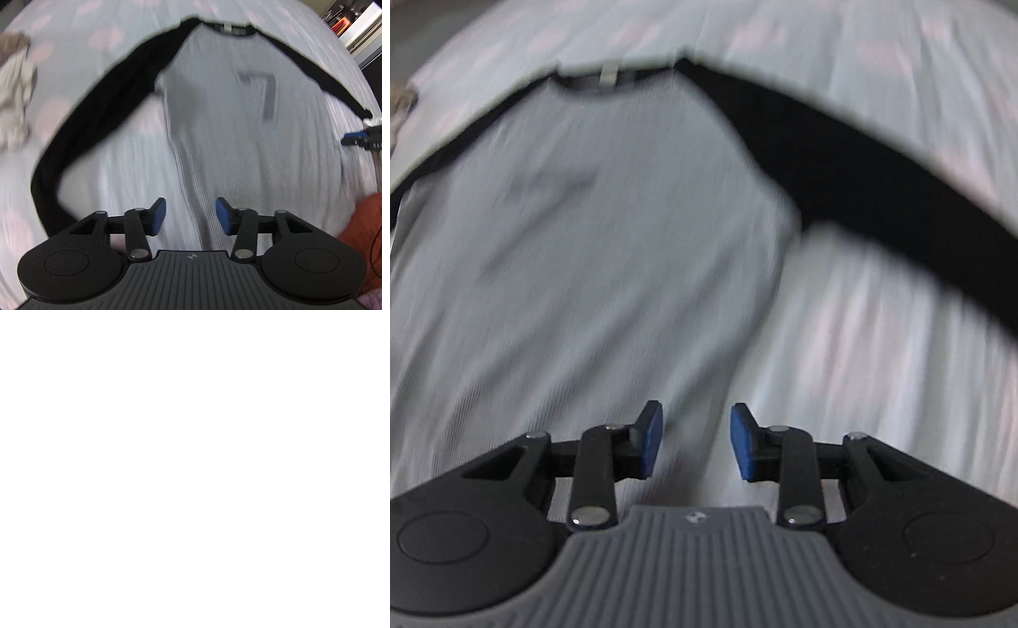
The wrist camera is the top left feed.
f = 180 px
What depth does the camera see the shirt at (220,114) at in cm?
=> The estimated depth of the shirt at (220,114) from the camera is 24 centimetres.
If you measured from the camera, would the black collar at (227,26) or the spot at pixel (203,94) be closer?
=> Comparing how far the black collar at (227,26) and the spot at pixel (203,94) are from the camera, the nearer is the spot at pixel (203,94).
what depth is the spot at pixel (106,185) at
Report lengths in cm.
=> The camera depth at the spot at pixel (106,185) is 19 centimetres.
